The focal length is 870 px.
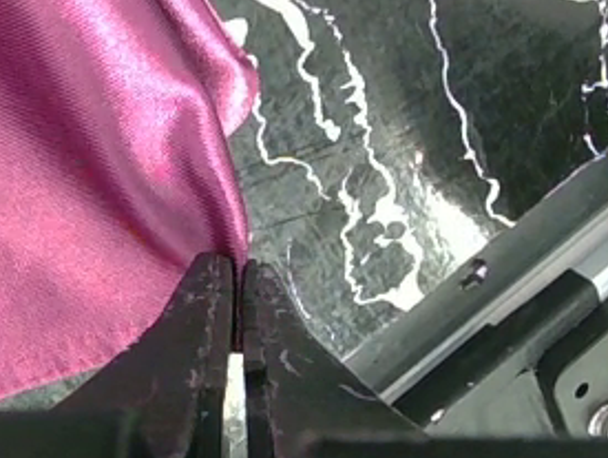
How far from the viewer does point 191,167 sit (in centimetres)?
16.9

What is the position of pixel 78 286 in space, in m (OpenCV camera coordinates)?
(-0.049, 0.012, 0.185)

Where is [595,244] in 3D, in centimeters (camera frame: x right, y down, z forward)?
(9.8, 0.5, 29.8)

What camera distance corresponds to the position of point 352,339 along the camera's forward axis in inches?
9.69

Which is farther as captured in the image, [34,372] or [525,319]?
[525,319]

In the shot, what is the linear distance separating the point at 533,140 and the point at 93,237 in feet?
0.437

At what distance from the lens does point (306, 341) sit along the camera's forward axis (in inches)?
4.13

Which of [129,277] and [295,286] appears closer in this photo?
[129,277]

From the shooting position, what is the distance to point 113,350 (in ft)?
0.642

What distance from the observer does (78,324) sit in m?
0.190

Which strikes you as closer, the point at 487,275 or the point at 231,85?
the point at 231,85

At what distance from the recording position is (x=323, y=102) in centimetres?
20.8

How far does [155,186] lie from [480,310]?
0.154 metres

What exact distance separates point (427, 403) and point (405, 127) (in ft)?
0.327

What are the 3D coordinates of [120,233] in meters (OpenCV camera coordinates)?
(-0.039, 0.001, 0.180)

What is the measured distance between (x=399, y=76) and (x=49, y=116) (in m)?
0.092

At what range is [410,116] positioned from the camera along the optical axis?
0.223m

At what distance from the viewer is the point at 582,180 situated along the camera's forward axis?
284 millimetres

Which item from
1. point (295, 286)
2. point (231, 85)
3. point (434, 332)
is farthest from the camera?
point (434, 332)

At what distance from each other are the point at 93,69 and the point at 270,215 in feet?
0.227

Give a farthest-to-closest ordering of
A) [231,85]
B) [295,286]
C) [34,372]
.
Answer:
1. [295,286]
2. [34,372]
3. [231,85]

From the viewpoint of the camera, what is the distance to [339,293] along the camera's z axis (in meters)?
0.236

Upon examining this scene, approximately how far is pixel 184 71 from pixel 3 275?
0.058 meters
